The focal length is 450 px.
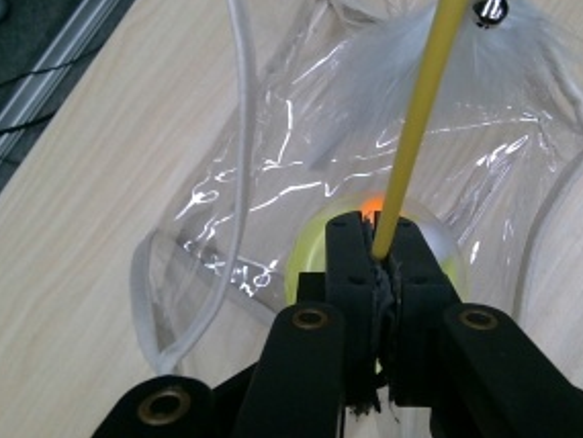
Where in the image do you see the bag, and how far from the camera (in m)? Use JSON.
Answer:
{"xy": [305, 166], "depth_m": 0.350}

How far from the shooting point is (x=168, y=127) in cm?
37.7

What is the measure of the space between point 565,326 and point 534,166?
119 mm

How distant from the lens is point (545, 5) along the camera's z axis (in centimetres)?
32.8

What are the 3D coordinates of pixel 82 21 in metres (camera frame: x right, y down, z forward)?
(-0.501, -0.478, 1.125)

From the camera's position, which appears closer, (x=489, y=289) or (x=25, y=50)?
(x=489, y=289)

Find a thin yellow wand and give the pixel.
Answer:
[418,105]

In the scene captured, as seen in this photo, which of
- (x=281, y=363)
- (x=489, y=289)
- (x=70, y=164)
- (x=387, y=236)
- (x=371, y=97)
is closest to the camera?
(x=281, y=363)

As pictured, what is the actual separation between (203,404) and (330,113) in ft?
1.022

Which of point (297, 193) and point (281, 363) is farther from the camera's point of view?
point (297, 193)

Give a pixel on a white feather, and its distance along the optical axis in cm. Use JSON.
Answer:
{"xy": [381, 80], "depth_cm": 33.9}

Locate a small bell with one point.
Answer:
(491, 5)

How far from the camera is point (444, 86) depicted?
1.087 ft

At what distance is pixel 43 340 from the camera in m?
0.379

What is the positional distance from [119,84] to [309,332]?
37.5cm

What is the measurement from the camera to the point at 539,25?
0.325m

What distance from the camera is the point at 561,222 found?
0.309 meters

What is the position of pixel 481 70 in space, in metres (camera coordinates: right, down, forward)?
(0.144, -0.112, 0.326)

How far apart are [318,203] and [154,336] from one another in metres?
0.167

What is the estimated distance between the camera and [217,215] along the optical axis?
35.9cm

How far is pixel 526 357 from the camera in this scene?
2.43 inches
